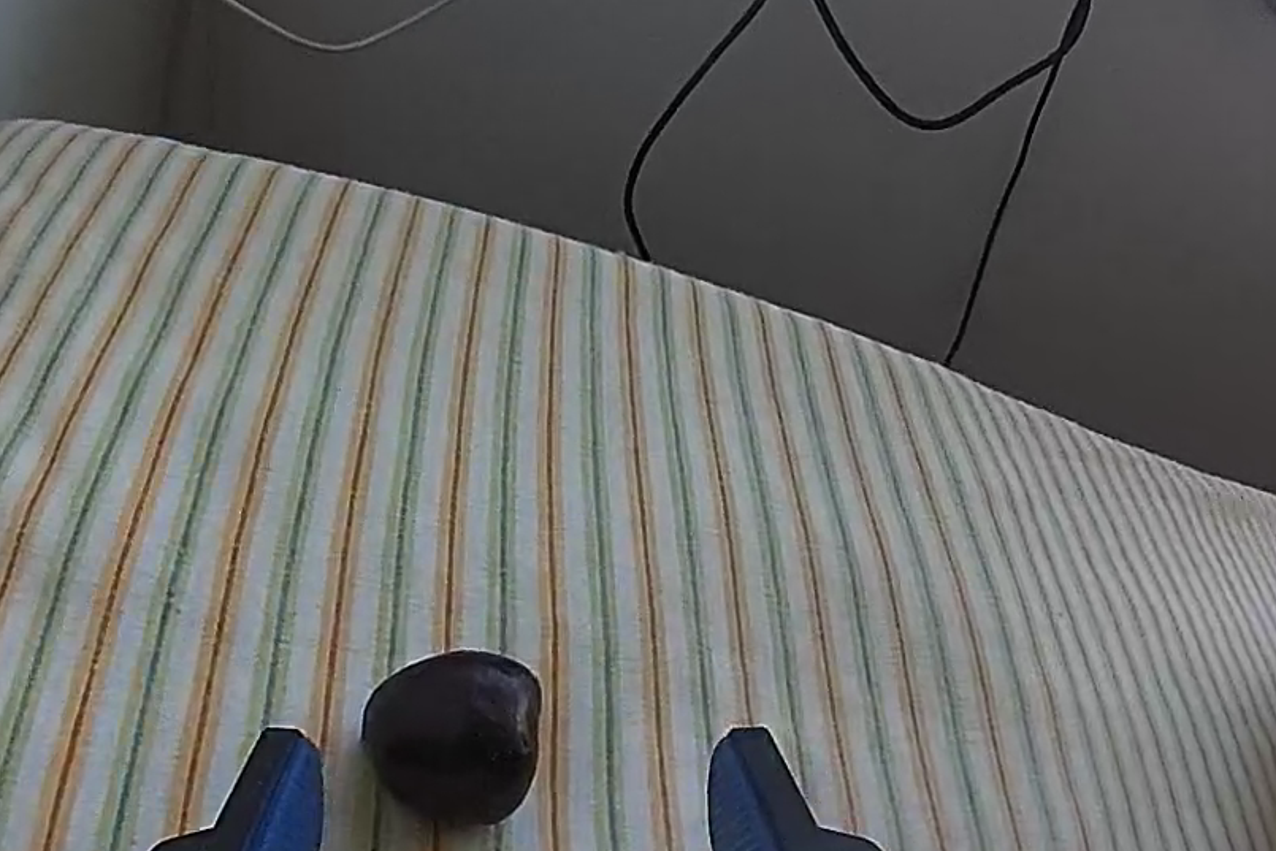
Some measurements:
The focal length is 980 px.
Would the small dark fruit go between two walls 4 centimetres apart?
Yep.
Where along the depth axis is the striped cloth, counting from the camera? Roughly is fine.
17 centimetres.
